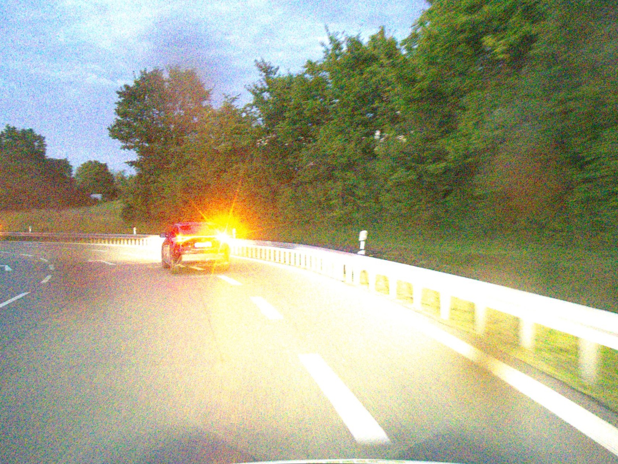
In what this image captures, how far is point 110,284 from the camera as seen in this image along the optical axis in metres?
17.7

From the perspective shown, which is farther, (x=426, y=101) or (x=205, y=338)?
(x=426, y=101)

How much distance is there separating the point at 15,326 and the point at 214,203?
3123cm

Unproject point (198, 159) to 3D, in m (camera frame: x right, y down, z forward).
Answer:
(-7.83, -4.93, 44.49)

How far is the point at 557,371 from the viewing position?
21.4 feet

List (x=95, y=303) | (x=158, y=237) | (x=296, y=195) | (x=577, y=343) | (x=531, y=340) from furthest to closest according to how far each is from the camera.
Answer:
1. (x=158, y=237)
2. (x=296, y=195)
3. (x=95, y=303)
4. (x=577, y=343)
5. (x=531, y=340)

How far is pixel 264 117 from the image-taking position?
33.9 m

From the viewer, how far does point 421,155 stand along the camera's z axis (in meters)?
19.7

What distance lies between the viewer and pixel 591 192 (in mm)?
12007

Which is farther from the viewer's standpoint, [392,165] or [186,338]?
[392,165]

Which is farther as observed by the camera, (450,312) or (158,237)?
(158,237)

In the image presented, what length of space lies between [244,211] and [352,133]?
1242cm

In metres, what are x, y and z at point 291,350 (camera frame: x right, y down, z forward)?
(-0.22, 1.42, 7.84)

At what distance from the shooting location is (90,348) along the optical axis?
8222 mm

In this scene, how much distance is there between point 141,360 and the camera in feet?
24.5

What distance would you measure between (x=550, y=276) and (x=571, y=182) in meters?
3.67

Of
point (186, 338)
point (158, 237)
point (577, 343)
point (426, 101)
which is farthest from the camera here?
point (158, 237)

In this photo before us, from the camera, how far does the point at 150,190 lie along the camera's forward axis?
1917 inches

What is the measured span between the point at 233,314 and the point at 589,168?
7500 mm

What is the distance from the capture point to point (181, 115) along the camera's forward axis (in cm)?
4980

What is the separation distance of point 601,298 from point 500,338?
1886 mm

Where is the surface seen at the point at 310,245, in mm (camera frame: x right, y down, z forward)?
(66, 468, 22965)

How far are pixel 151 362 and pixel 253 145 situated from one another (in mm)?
27538
